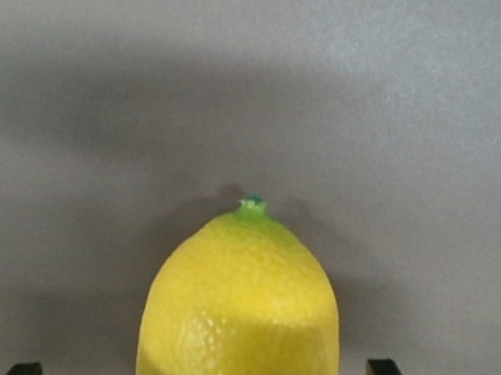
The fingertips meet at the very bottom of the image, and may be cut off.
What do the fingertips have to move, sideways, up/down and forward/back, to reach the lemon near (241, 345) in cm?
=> 1 right; 2 up; 3 back
